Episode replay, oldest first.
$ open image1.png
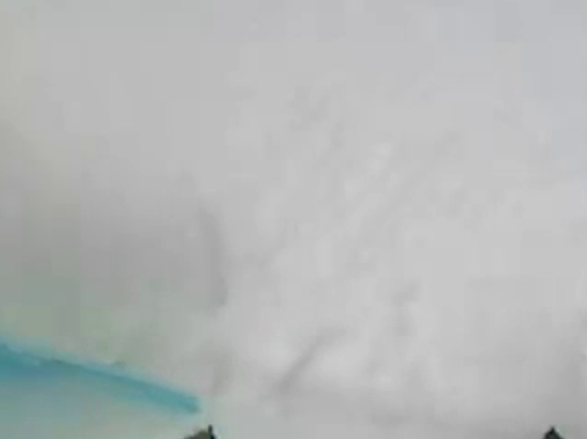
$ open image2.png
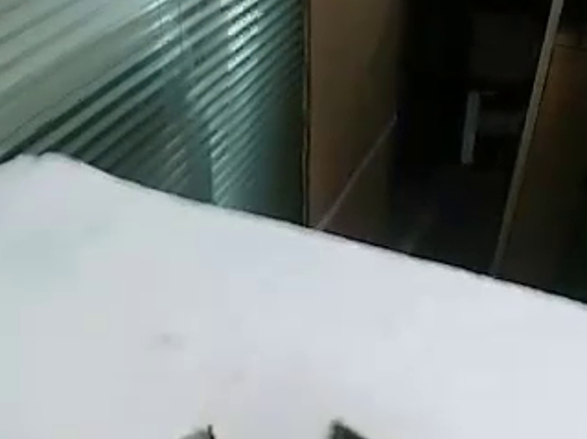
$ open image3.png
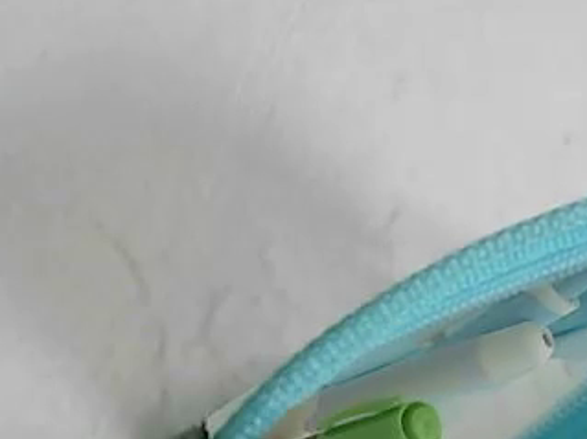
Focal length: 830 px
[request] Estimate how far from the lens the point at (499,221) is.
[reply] Measured from the camera, the point at (499,221) is 13.6 inches away.
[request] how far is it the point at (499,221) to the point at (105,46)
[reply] Taking depth into account, the point at (499,221) and the point at (105,46) are 7.1 inches apart.
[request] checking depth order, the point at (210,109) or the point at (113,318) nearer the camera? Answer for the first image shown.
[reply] Between the point at (210,109) and the point at (113,318), the one closer to the camera is the point at (113,318).
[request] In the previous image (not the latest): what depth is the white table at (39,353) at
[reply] The photo places the white table at (39,353) at a depth of 19.2 inches.
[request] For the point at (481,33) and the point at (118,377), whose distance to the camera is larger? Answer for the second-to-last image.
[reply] Given the point at (481,33) and the point at (118,377), the farther one from the lens is the point at (481,33).
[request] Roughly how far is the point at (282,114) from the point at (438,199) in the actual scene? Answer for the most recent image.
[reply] The distance from the point at (282,114) to the point at (438,199) is 2.9 inches.
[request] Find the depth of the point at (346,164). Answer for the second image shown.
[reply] The photo places the point at (346,164) at a depth of 53.2 inches.
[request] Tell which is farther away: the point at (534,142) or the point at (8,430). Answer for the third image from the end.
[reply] Of the point at (534,142) and the point at (8,430), the one sitting further away is the point at (534,142).
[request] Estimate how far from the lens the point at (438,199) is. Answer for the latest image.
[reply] The camera sees the point at (438,199) at a depth of 13.6 inches.
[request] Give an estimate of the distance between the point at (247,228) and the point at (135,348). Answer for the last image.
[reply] As the crow flies, the point at (247,228) to the point at (135,348) is 2.6 inches.
